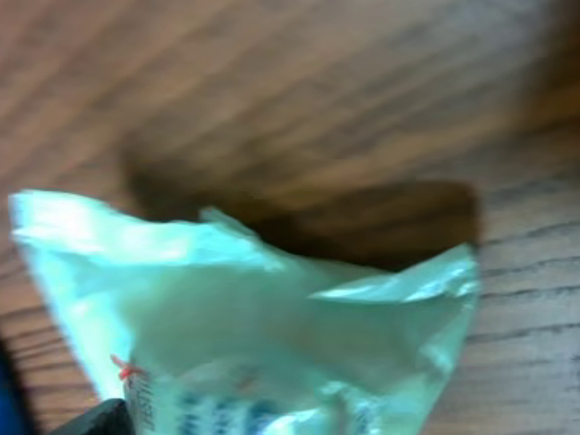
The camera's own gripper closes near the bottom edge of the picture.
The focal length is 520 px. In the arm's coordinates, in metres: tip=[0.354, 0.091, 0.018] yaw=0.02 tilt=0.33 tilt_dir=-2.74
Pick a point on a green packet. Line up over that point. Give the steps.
Green packet: pixel (274, 354)
Spot straight below the gripper: (359, 429)
Gap right in the picture ≈ -0.017 m
Gap up in the picture ≈ 0.013 m
Picture right, in the arm's axes = (cos(yaw), sin(yaw)) = (cos(0.02), sin(0.02)) = (1.000, 0.020)
Picture up, in the arm's axes = (-sin(yaw), cos(yaw)) = (-0.020, 1.000)
Move = gap right · picture right + gap up · picture up = -0.017 · (1.000, 0.020) + 0.013 · (-0.020, 1.000) = (-0.017, 0.013) m
Target = tip + move = (0.354, 0.091) + (-0.017, 0.013) = (0.337, 0.104) m
Distance to move = √((-0.017)² + 0.013²) = 0.021 m
Lined up before moving (within 0.02 m)? 0.021 ≥ 0.02, so no
